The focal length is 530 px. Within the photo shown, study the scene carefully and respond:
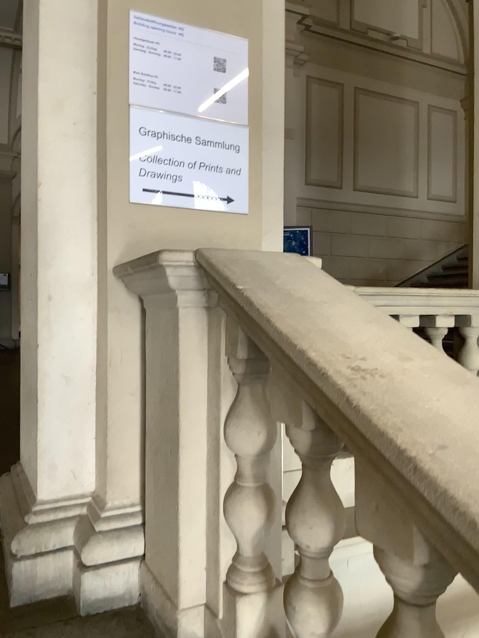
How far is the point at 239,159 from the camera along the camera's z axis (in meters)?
1.86

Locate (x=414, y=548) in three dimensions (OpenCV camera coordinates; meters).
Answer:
(0.25, 0.33, 0.75)

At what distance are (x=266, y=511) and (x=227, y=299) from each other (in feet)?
2.32

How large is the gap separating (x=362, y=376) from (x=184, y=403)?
692 millimetres

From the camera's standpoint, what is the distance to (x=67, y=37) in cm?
174

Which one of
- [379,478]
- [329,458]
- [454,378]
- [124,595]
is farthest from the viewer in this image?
[124,595]

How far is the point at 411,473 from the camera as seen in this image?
63 centimetres

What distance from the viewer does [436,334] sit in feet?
9.01

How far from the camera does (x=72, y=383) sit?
175 centimetres

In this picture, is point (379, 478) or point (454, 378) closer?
point (379, 478)

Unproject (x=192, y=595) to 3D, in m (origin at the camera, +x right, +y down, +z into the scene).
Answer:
(-0.12, 0.72, 1.35)

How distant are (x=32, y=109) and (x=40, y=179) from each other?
24 cm

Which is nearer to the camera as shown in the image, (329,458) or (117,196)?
(329,458)

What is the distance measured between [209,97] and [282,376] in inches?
45.9

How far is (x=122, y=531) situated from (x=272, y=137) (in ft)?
4.88

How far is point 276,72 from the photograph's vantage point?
2.08 m

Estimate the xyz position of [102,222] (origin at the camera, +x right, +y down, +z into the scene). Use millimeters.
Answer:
(-452, -300, 1769)

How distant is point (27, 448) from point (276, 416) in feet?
3.35

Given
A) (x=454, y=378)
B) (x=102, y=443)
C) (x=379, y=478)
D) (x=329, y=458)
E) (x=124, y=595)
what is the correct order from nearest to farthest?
(x=379, y=478) < (x=454, y=378) < (x=329, y=458) < (x=124, y=595) < (x=102, y=443)

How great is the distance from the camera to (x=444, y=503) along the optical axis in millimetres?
591

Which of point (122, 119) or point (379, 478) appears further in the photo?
point (122, 119)

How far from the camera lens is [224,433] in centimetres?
127

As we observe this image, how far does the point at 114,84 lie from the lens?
1.66 meters
